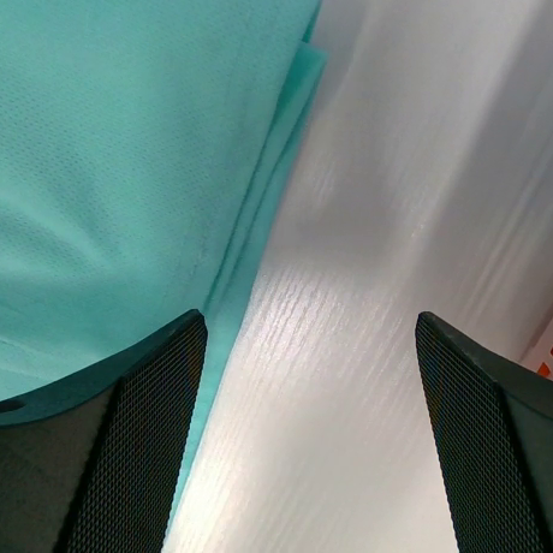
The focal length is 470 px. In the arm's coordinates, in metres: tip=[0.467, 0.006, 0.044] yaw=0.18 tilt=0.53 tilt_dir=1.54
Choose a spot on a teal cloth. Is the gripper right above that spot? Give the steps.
Teal cloth: pixel (118, 117)
Going straight down, the gripper lands at: (301, 291)
Error right in the picture ≈ -0.056 m
Error up in the picture ≈ 0.061 m
Picture right, in the arm's axes = (cos(yaw), sin(yaw)) = (cos(0.18), sin(0.18)) = (0.984, 0.179)
Picture up, in the arm's axes = (-sin(yaw), cos(yaw)) = (-0.179, 0.984)
Move = error right * picture right + error up * picture up = -0.056 * (0.984, 0.179) + 0.061 * (-0.179, 0.984) = (-0.066, 0.050) m
Target = tip + move = (0.467, 0.006) + (-0.066, 0.050) = (0.401, 0.056) m
Length of the move = sqrt((-0.066)^2 + 0.050^2) = 0.083 m
Lined up (within 0.02 m)? 0.083 >= 0.02, so no
